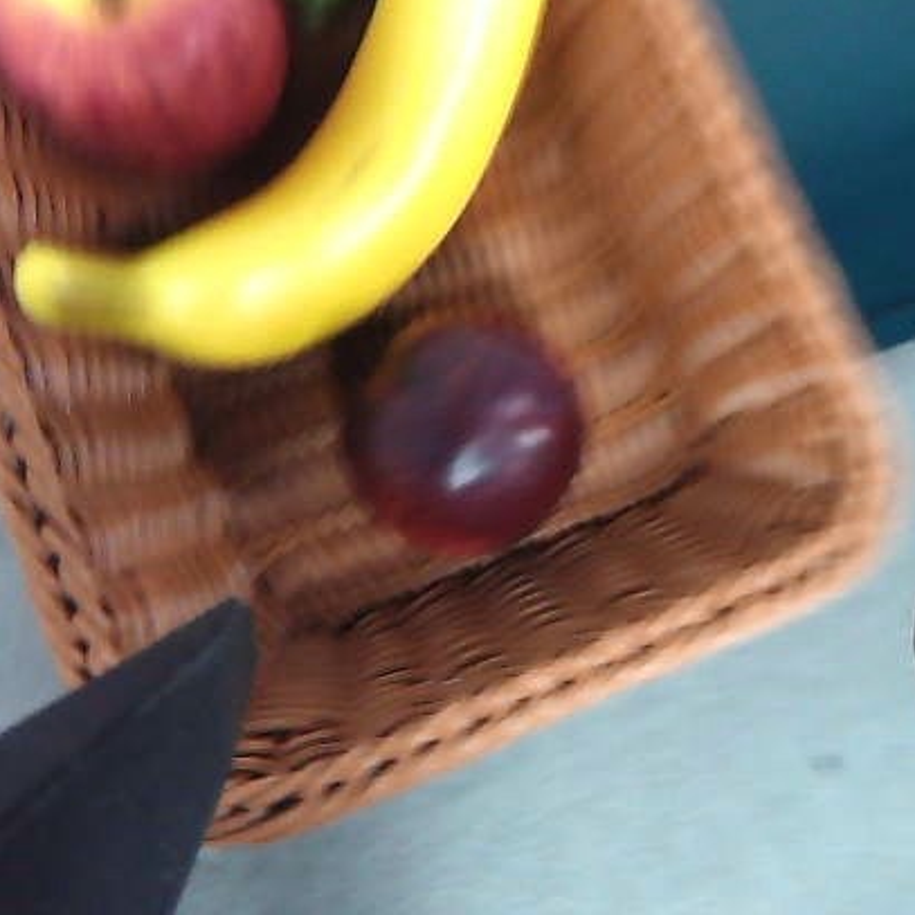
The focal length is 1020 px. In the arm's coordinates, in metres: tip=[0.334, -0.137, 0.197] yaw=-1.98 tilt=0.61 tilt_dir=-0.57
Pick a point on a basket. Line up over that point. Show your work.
Basket: at (754, 351)
Spot straight below the gripper: (542, 626)
Offset right in the picture ≈ 0.057 m
Offset up in the picture ≈ 0.070 m
Picture right, in the arm's axes = (cos(yaw), sin(yaw)) = (cos(-1.98), sin(-1.98)) = (-0.398, -0.917)
Picture up, in the arm's axes = (-sin(yaw), cos(yaw)) = (0.917, -0.398)
Move = offset right × picture right + offset up × picture up = 0.057 × (-0.398, -0.917) + 0.070 × (0.917, -0.398) = (0.042, -0.080) m
Target = tip + move = (0.334, -0.137) + (0.042, -0.080) = (0.376, -0.217) m
Length of the move = √(0.042² + (-0.080)²) = 0.090 m
Lined up before moving (within 0.02 m)? 0.090 ≥ 0.02, so no
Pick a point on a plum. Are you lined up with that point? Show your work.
Plum: at (464, 439)
Spot straight below the gripper: (542, 626)
Offset right in the picture ≈ -0.018 m
Offset up in the picture ≈ 0.040 m
Picture right, in the arm's axes = (cos(yaw), sin(yaw)) = (cos(-1.98), sin(-1.98)) = (-0.398, -0.917)
Picture up, in the arm's axes = (-sin(yaw), cos(yaw)) = (0.917, -0.398)
Move = offset right × picture right + offset up × picture up = -0.018 × (-0.398, -0.917) + 0.040 × (0.917, -0.398) = (0.044, 0.001) m
Target = tip + move = (0.334, -0.137) + (0.044, 0.001) = (0.378, -0.136) m
Length of the move = √(0.044² + 0.001²) = 0.044 m
Lined up (within 0.02 m)? 0.044 ≥ 0.02, so no
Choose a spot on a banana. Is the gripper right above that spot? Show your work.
Banana: at (360, 149)
Spot straight below the gripper: (542, 626)
Offset right in the picture ≈ -0.046 m
Offset up in the picture ≈ 0.118 m
Picture right, in the arm's axes = (cos(yaw), sin(yaw)) = (cos(-1.98), sin(-1.98)) = (-0.398, -0.917)
Picture up, in the arm's axes = (-sin(yaw), cos(yaw)) = (0.917, -0.398)
Move = offset right × picture right + offset up × picture up = -0.046 × (-0.398, -0.917) + 0.118 × (0.917, -0.398) = (0.127, -0.005) m
Target = tip + move = (0.334, -0.137) + (0.127, -0.005) = (0.461, -0.142) m
Length of the move = √(0.127² + (-0.005)²) = 0.127 m
Lined up (within 0.02 m)? 0.127 ≥ 0.02, so no
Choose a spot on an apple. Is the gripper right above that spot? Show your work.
Apple: at (127, 5)
Spot straight below the gripper: (542, 626)
Offset right in the picture ≈ -0.096 m
Offset up in the picture ≈ 0.138 m
Picture right, in the arm's axes = (cos(yaw), sin(yaw)) = (cos(-1.98), sin(-1.98)) = (-0.398, -0.917)
Picture up, in the arm's axes = (-sin(yaw), cos(yaw)) = (0.917, -0.398)
Move = offset right × picture right + offset up × picture up = -0.096 × (-0.398, -0.917) + 0.138 × (0.917, -0.398) = (0.165, 0.033) m
Target = tip + move = (0.334, -0.137) + (0.165, 0.033) = (0.499, -0.104) m
Length of the move = √(0.165² + 0.033²) = 0.168 m
Lined up (within 0.02 m)? 0.168 ≥ 0.02, so no
